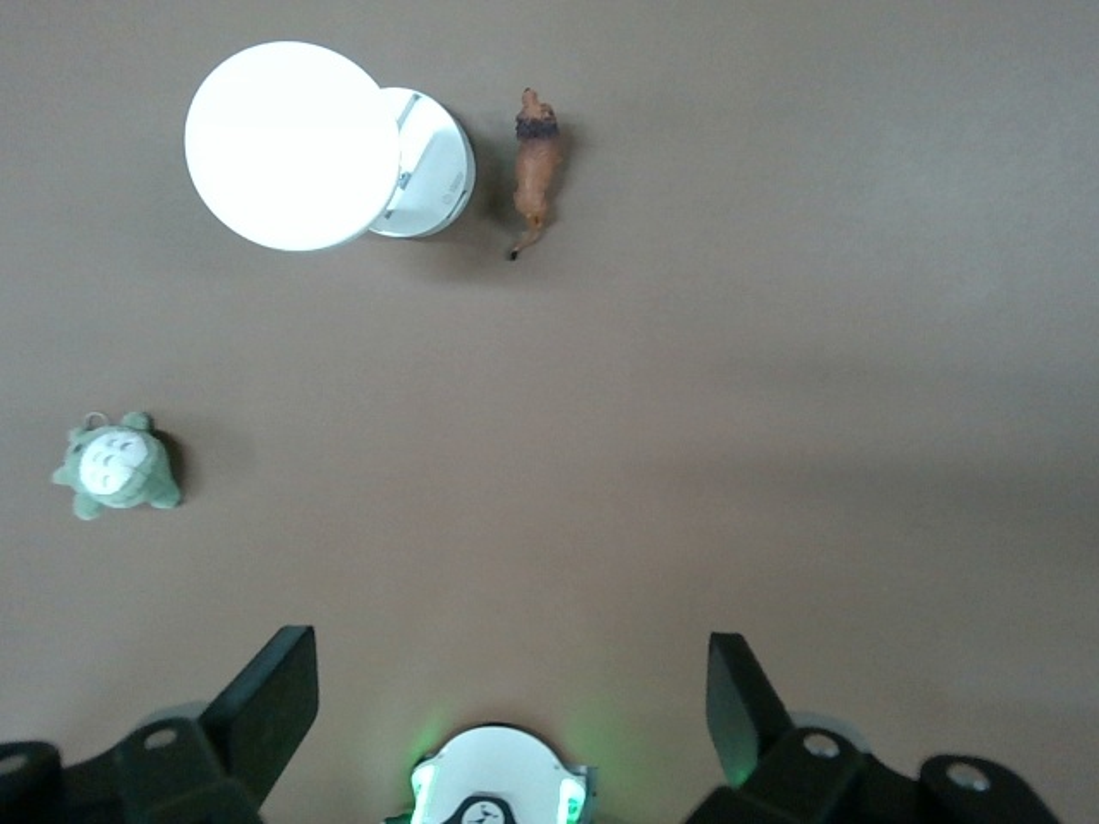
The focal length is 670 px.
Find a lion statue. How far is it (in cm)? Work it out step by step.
Pixel: (536, 165)
Opposite edges: (536, 241), (540, 101)
Size in pixels = √((540 − 536)² + (241 − 101)²) = 140 px
Actual size ≈ 11.9 cm
Depth = focal length × actual size / size in pixels = 670 × 11.9 / 140 = 57.0 cm
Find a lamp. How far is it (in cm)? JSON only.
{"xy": [294, 148], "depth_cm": 36.6}
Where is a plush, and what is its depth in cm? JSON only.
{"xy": [115, 471], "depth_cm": 60.4}
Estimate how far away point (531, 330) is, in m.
0.606
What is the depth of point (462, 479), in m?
0.646
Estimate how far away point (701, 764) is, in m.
0.706
